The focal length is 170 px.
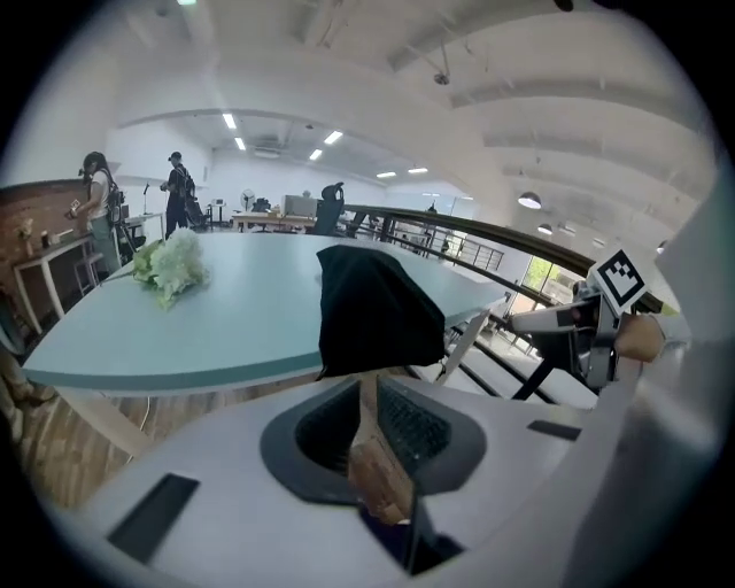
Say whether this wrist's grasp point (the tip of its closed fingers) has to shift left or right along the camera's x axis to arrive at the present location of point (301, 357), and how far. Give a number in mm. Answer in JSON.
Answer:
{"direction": "left", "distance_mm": 82}

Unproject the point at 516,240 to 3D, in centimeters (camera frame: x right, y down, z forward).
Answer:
(65.4, -23.1, 61.1)

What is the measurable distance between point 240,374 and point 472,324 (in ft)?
2.52

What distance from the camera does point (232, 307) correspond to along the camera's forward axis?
22.0 centimetres

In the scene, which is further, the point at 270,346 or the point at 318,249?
the point at 318,249

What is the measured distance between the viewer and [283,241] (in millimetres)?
651

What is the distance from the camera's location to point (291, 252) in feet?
1.76

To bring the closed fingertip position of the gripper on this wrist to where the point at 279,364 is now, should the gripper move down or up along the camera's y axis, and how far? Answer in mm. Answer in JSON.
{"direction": "down", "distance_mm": 25}

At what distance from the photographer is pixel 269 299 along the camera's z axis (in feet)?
0.86

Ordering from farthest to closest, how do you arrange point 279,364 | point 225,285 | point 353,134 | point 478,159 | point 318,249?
point 478,159
point 353,134
point 318,249
point 225,285
point 279,364

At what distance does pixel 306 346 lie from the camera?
0.19 metres

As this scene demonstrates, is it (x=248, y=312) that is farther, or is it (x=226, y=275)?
(x=226, y=275)

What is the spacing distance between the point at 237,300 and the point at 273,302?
61 millimetres

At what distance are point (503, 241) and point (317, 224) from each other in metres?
1.50

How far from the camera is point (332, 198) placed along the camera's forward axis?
137.9cm

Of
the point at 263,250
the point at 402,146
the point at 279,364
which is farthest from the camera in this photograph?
the point at 402,146

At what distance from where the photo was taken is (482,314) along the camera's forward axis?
620mm

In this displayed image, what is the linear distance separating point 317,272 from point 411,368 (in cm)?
98.4

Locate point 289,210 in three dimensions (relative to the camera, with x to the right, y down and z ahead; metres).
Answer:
(-0.959, -1.018, 1.923)

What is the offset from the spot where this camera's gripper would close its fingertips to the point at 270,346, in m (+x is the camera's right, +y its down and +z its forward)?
(-0.119, 0.007, 0.068)

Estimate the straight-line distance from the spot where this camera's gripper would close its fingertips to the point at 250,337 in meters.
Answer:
0.16

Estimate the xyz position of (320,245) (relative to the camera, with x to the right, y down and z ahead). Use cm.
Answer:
(-19.8, -20.3, 70.7)

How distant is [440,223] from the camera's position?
3.159 feet

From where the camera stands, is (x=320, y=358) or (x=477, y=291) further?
(x=477, y=291)

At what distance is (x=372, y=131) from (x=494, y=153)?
141.86 inches

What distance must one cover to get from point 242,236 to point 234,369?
72.8cm

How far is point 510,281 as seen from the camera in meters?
0.69
